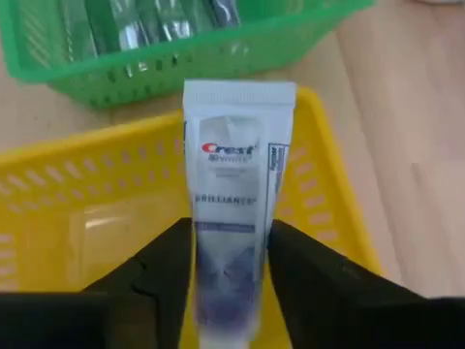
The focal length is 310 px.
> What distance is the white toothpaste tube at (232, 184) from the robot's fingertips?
0.025 metres
